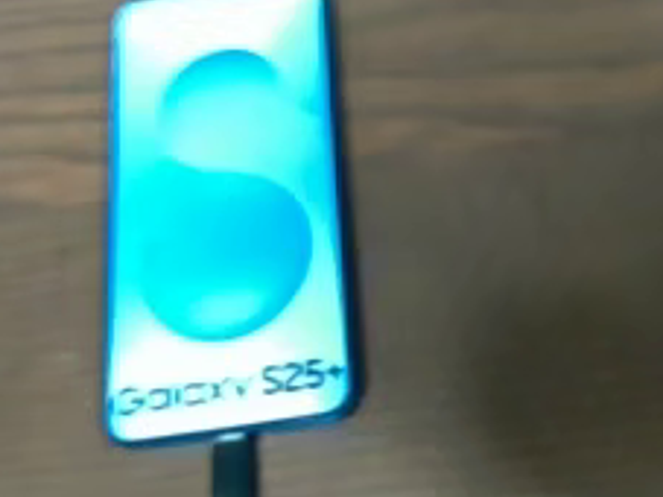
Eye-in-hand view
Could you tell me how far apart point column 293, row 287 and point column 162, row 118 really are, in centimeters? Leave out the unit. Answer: 7.7
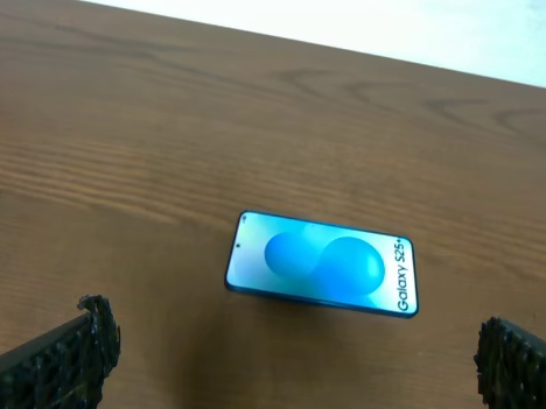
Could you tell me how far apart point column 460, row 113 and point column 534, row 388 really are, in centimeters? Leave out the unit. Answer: 47.7
